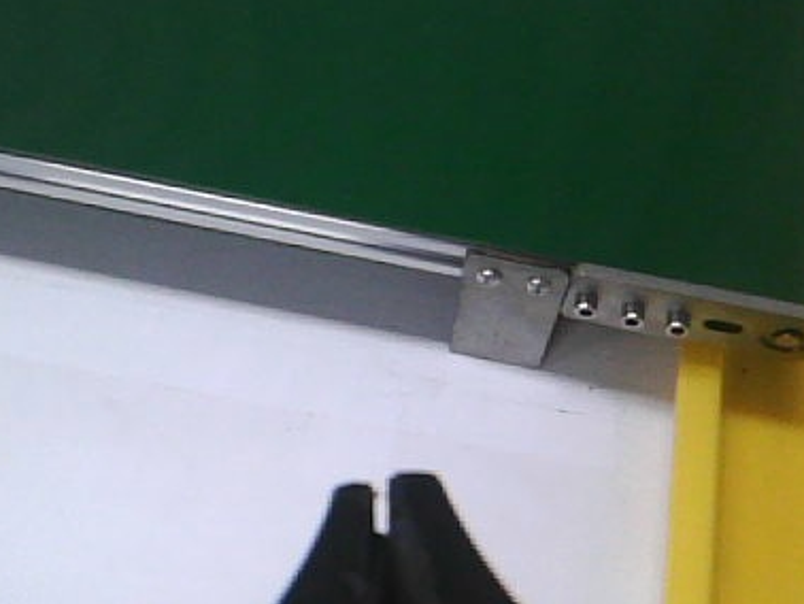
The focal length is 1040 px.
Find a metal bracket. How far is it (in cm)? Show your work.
Position in the image: (509, 298)
Edges: (461, 300), (556, 320)
Size in the image = √((556 − 461)² + (320 − 300)²) = 97 px
True size ≈ 3.2 cm
Depth = focal length × true size / size in the image = 1040 × 3.2 / 97 = 34.3 cm
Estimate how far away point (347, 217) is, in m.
0.33
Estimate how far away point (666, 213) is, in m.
0.33
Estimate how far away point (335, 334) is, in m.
0.39
